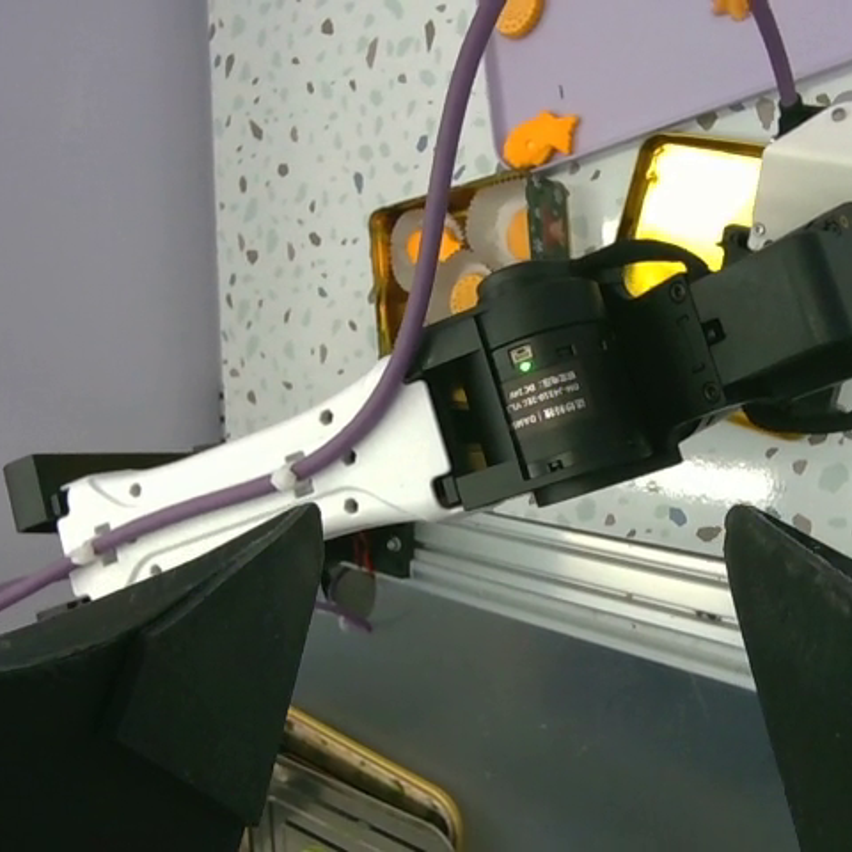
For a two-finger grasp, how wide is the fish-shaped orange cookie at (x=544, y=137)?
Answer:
roughly 0.034 metres
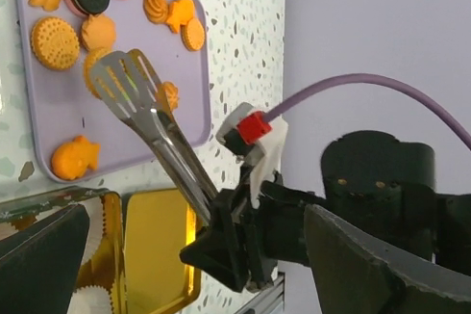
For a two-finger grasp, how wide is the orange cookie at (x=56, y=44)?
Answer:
roughly 0.046 metres
